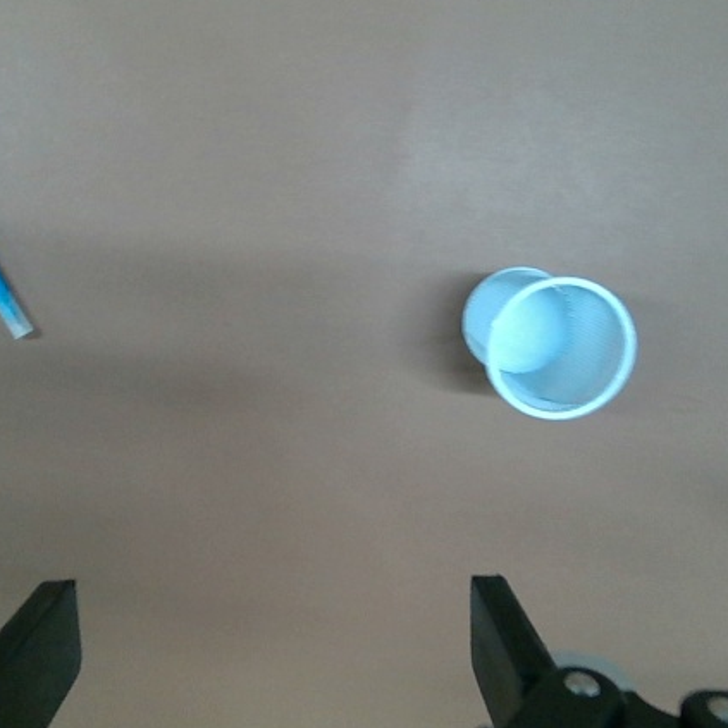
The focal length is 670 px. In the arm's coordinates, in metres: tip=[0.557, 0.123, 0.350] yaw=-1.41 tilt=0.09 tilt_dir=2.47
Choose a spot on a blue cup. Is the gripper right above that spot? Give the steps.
Blue cup: at (553, 338)
Where the gripper would land: (332, 344)
Offset right in the image ≈ 0.164 m
Offset up in the image ≈ 0.006 m
Image right, in the arm's axes = (cos(yaw), sin(yaw)) = (cos(-1.41), sin(-1.41)) = (0.160, -0.987)
Image up, in the arm's axes = (-sin(yaw), cos(yaw)) = (0.987, 0.160)
Move = offset right * image right + offset up * image up = 0.164 * (0.160, -0.987) + 0.006 * (0.987, 0.160) = (0.032, -0.161) m
Goal = tip + move = (0.557, 0.123) + (0.032, -0.161) = (0.589, -0.038) m
Length of the move = sqrt(0.032^2 + (-0.161)^2) = 0.164 m
Lined up (within 0.02 m)? 0.164 >= 0.02, so no
